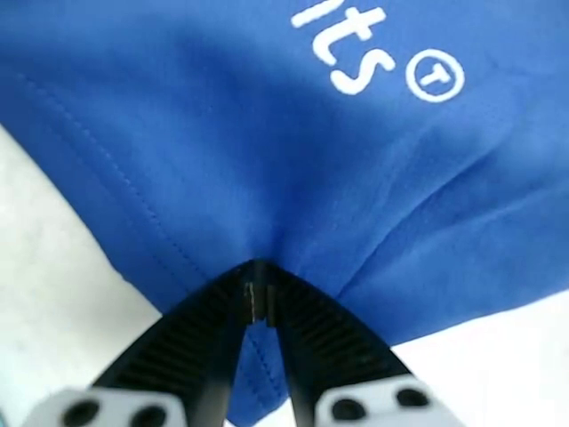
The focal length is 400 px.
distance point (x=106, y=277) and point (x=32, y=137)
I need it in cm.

4.6 cm

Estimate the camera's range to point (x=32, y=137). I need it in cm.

11.6 cm

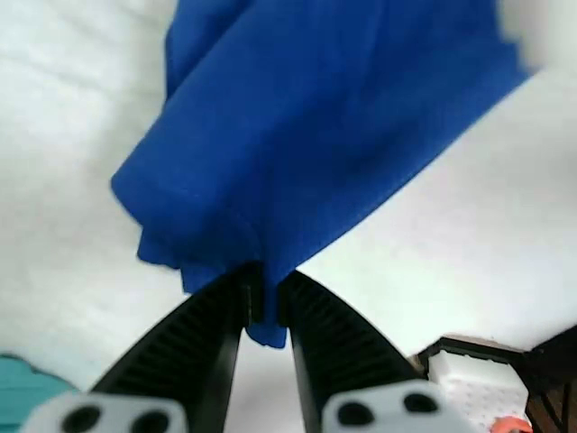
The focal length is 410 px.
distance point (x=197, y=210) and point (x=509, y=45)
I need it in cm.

12.7 cm

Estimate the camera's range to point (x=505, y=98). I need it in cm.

15.8 cm

